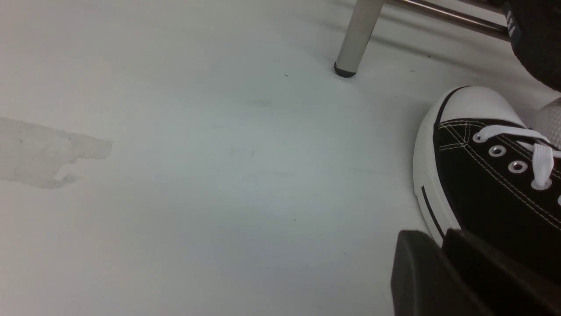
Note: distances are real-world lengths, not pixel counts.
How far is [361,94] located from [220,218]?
0.199m

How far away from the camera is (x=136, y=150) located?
0.270 m

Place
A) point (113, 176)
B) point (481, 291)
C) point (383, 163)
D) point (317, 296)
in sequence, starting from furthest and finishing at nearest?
point (383, 163), point (113, 176), point (317, 296), point (481, 291)

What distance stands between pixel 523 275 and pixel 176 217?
193mm

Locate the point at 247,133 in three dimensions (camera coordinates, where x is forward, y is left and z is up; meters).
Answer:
(0.305, 0.027, 0.023)

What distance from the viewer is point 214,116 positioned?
30.9cm

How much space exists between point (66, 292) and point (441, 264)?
0.605 ft

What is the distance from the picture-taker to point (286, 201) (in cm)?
26.8

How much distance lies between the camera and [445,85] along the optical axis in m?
0.423

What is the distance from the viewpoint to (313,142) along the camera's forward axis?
0.315m

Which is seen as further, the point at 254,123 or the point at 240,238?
the point at 254,123

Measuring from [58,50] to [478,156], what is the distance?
330 mm

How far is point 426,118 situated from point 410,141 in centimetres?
2.4

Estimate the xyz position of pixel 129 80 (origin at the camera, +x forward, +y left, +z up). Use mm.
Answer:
(316, 122, 66)

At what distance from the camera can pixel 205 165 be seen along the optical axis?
274mm

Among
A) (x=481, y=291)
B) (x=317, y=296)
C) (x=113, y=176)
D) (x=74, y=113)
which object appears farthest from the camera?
(x=74, y=113)

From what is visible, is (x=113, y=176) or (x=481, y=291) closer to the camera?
(x=481, y=291)

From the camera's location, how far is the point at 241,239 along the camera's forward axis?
0.789ft

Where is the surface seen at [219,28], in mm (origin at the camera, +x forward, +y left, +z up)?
(400, 64, 136)

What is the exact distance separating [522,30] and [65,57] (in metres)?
0.379

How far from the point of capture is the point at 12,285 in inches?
7.68

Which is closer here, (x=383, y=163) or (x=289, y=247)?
(x=289, y=247)

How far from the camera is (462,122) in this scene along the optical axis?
0.294 m
